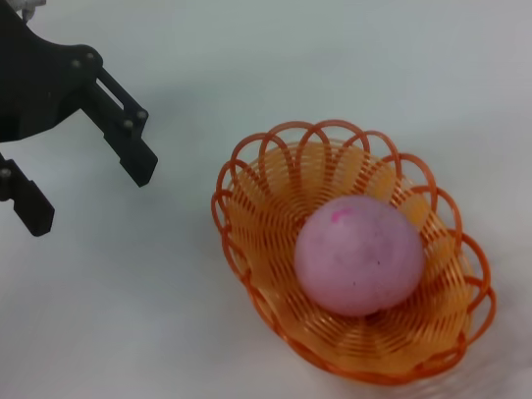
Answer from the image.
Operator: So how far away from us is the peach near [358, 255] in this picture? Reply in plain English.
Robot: Its depth is about 0.298 m.
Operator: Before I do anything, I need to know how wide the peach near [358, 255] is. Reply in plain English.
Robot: Something like 0.064 m.
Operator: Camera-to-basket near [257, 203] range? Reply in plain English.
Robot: Roughly 0.378 m from the viewpoint.
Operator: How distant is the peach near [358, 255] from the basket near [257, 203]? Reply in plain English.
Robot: It comes to 0.095 m.
